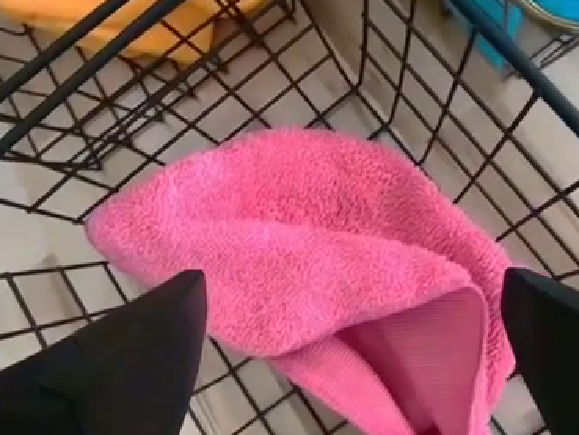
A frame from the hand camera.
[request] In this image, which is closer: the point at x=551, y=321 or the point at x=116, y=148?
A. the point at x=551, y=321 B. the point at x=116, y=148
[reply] A
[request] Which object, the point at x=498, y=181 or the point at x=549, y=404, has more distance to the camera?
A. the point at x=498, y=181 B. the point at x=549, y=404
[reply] A
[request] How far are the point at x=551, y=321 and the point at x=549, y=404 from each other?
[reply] 15 millimeters.
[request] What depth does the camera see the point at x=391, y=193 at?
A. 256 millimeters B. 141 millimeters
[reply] A
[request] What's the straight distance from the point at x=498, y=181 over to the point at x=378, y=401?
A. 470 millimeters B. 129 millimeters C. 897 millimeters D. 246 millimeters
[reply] B
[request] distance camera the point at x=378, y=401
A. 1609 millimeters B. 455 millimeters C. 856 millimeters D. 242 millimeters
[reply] D
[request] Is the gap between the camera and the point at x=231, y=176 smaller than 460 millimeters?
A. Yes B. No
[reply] A
